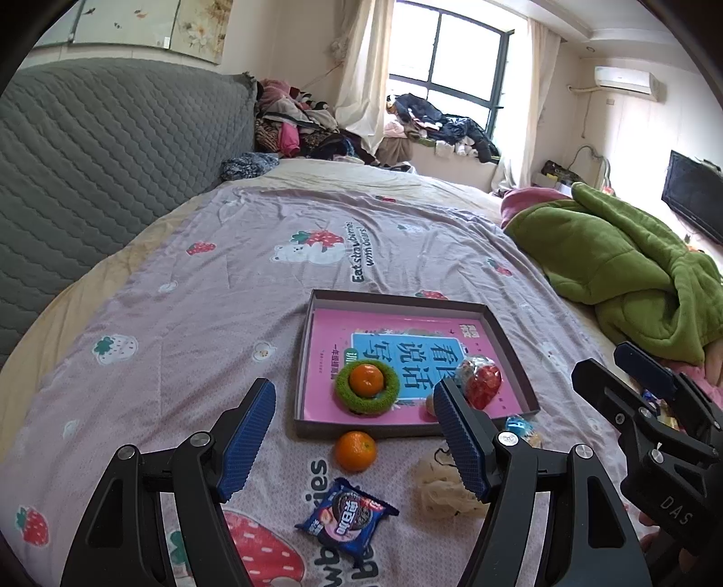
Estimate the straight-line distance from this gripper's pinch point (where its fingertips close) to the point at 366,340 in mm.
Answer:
259

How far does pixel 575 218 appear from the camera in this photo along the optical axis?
0.577 m

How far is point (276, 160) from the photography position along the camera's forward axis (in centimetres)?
127.5

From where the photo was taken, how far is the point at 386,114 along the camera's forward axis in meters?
2.190

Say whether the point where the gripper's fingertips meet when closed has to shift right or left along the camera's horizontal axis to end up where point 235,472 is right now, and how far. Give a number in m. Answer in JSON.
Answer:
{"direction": "left", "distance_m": 0.037}

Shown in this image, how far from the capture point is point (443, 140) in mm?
2331

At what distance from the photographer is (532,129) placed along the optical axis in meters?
1.927

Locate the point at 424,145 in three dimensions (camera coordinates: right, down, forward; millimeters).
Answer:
(666, -1627, 2357)

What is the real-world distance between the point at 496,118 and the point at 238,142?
3129mm

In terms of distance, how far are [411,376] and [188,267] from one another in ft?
1.436

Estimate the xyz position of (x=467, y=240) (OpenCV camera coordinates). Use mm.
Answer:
(301, -188, 705)

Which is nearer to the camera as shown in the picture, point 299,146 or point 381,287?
point 381,287

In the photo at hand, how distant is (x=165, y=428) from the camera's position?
229 mm

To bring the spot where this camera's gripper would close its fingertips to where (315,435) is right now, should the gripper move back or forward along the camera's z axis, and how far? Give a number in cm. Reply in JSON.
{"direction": "forward", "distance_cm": 13.4}

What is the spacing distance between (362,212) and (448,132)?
237.3 centimetres

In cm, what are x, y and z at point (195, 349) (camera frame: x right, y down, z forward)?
(-21.2, 5.2, 32.0)

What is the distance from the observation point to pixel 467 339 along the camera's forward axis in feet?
1.360

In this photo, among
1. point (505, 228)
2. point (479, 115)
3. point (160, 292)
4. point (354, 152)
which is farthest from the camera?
point (479, 115)

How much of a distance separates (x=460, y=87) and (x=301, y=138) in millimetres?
2367

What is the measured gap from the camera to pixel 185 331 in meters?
0.340

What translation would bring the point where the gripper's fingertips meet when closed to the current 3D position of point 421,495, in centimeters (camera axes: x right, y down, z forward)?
(5.6, 12.6, 6.7)

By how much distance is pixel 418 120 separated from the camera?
2320 millimetres

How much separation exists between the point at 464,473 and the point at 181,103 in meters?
1.192

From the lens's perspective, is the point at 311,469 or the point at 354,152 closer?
the point at 311,469

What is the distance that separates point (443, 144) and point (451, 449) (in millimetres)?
2930

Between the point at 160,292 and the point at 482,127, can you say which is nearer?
the point at 160,292

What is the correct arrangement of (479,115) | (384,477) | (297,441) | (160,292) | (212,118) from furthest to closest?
1. (479,115)
2. (212,118)
3. (160,292)
4. (297,441)
5. (384,477)
